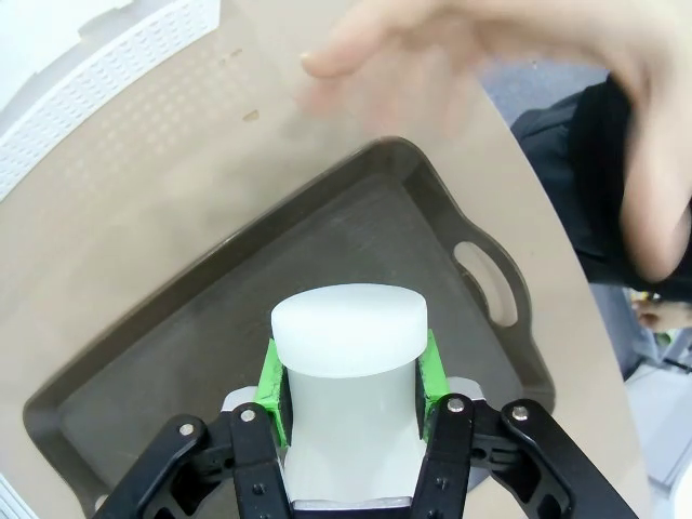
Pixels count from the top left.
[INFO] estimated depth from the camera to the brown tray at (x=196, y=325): 27.0 centimetres
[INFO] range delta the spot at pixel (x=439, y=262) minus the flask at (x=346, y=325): 19.1 centimetres
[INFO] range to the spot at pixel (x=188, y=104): 26.4 centimetres
